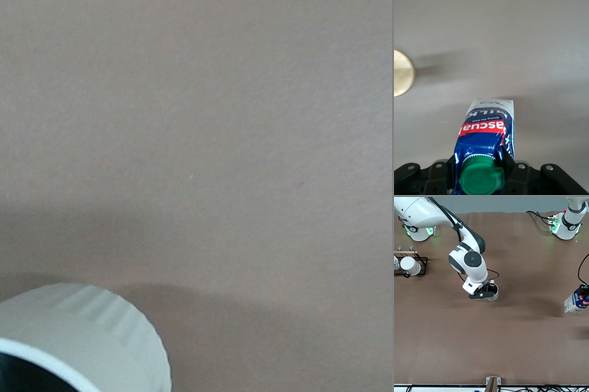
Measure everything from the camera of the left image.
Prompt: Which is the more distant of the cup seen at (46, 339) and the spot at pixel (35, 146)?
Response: the spot at pixel (35, 146)

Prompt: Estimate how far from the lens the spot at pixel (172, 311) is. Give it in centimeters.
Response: about 24.4 cm

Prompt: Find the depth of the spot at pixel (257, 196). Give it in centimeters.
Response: about 24.0 cm

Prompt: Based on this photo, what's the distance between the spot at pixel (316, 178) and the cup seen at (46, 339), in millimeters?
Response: about 147 mm

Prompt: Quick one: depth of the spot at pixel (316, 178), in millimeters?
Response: about 239 mm

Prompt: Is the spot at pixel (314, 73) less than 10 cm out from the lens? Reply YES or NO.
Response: NO

